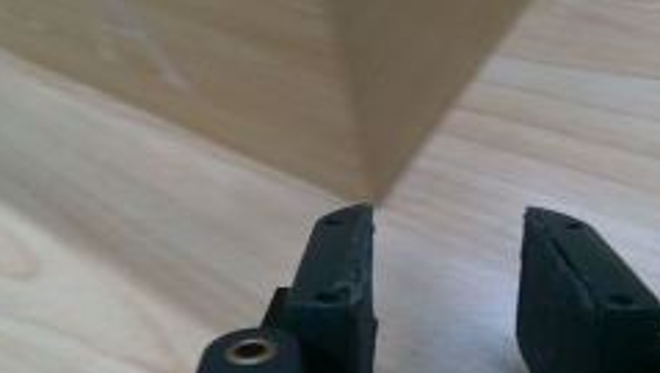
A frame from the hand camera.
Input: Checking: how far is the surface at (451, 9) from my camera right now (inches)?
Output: 5
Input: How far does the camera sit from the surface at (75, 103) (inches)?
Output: 7
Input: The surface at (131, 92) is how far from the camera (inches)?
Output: 7
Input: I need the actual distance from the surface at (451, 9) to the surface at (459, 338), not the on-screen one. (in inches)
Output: 3
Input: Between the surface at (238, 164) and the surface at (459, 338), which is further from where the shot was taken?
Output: surface at (238, 164)
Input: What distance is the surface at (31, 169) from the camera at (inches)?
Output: 7
